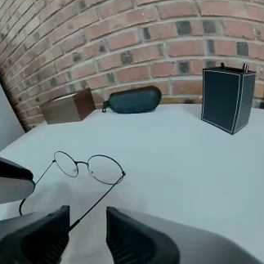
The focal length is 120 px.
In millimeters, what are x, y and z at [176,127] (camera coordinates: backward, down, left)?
(-295, -10, -101)

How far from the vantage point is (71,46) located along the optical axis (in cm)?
39.6

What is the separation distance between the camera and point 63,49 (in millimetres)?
404

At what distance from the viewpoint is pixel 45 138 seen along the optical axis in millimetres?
344

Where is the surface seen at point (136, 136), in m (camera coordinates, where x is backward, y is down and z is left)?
(-0.285, 0.009, -0.009)

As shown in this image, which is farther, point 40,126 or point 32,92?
point 32,92

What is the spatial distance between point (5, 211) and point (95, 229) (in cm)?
18.1

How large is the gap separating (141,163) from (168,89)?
1.029 feet

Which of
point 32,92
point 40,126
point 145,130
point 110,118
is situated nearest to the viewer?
point 145,130

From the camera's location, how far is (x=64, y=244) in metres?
0.07

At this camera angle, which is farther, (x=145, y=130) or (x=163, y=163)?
(x=145, y=130)

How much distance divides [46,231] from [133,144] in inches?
8.67

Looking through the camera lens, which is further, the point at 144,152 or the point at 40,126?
the point at 40,126

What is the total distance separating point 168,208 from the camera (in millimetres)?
139

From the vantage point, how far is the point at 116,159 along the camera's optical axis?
0.23 metres

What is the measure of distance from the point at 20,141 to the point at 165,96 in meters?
0.59

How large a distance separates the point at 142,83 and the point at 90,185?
1.244ft

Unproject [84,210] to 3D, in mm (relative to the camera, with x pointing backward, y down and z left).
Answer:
(-137, 106, 58)

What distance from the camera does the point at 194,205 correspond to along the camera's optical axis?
5.45 inches

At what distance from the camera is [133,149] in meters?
0.24

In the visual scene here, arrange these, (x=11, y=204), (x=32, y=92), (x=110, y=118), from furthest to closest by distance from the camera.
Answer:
(x=32, y=92), (x=110, y=118), (x=11, y=204)

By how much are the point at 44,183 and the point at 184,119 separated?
1.164 ft

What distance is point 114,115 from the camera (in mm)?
410
